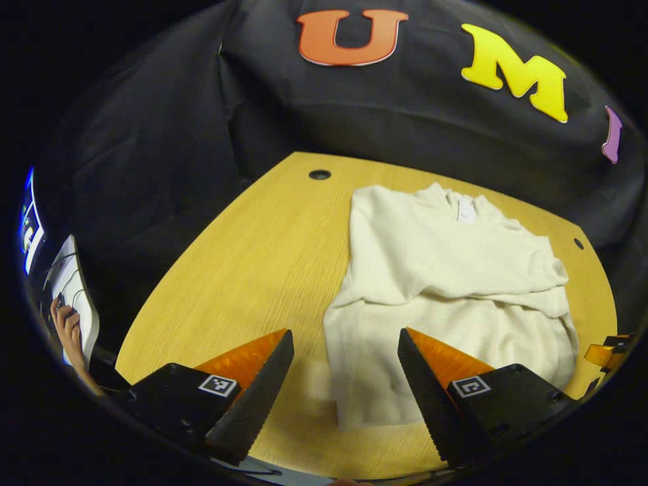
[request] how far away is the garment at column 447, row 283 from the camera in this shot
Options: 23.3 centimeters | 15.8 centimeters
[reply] 23.3 centimeters
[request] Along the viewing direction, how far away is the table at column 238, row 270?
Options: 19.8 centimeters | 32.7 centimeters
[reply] 32.7 centimeters
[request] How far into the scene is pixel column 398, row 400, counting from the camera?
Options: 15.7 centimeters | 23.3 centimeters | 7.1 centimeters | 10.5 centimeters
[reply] 15.7 centimeters
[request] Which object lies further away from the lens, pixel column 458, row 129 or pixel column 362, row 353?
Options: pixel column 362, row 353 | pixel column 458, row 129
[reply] pixel column 458, row 129
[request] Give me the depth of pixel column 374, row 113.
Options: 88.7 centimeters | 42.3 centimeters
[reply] 42.3 centimeters
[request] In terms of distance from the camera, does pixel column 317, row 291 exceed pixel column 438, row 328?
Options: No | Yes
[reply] Yes
